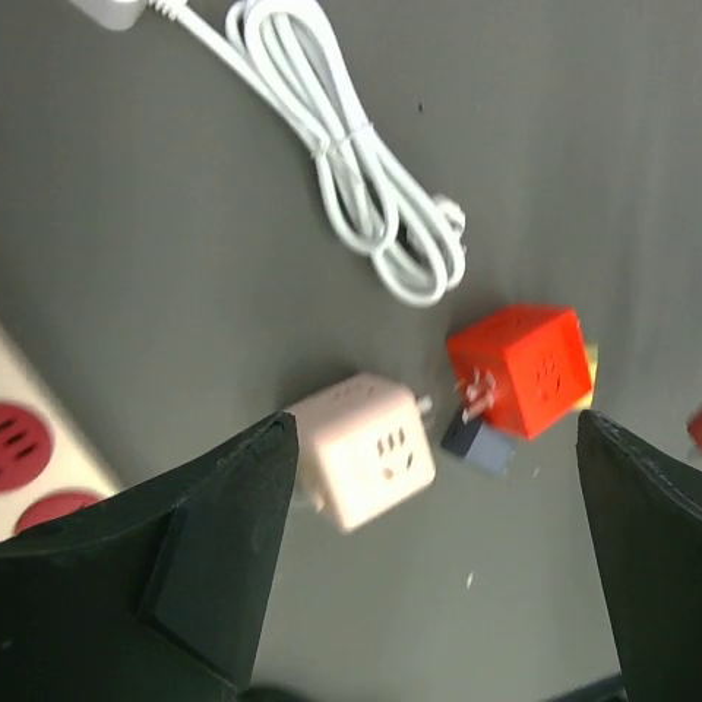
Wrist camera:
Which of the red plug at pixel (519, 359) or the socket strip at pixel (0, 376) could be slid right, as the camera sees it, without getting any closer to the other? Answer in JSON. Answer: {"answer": "the red plug"}
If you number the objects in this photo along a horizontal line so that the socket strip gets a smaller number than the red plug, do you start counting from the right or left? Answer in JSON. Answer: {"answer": "left"}
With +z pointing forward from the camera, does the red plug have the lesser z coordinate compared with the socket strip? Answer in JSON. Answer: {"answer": "no"}
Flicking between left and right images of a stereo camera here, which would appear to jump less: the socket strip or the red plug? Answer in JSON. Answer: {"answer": "the red plug"}
